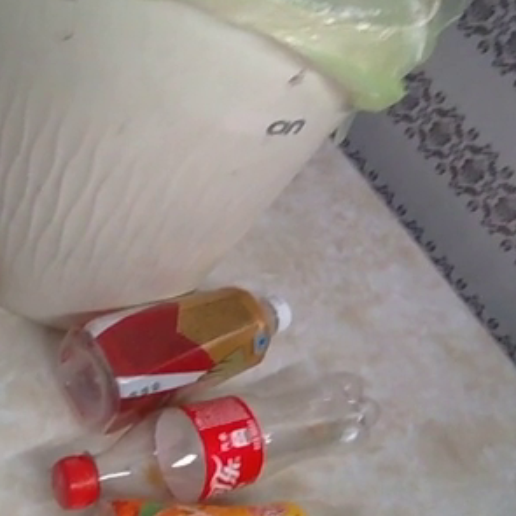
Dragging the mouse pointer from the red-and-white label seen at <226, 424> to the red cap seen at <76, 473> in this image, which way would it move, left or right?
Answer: left
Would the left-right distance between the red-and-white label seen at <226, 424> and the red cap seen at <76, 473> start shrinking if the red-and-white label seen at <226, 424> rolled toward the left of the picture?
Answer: yes
